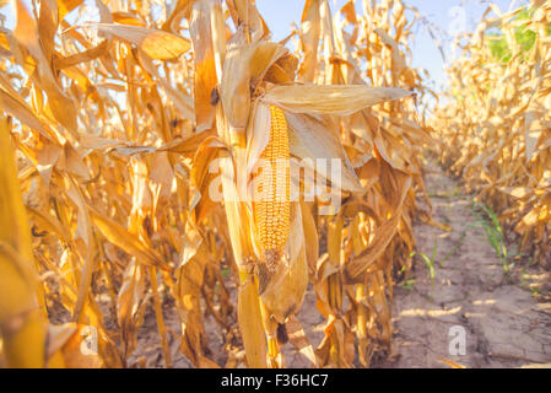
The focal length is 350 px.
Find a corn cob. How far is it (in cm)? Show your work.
Pixel: (273, 197)
Edges: (260, 290), (277, 108)
Apparent span = sqrt((277 - 260)^2 + (290 - 108)^2) = 183 px
Physical span: about 19.5 cm
Distance = focal length * physical span / apparent span = 350 * 19.5 / 183 = 37.3 cm
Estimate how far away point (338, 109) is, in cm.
40.3
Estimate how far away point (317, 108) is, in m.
0.408
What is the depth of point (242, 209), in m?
0.399
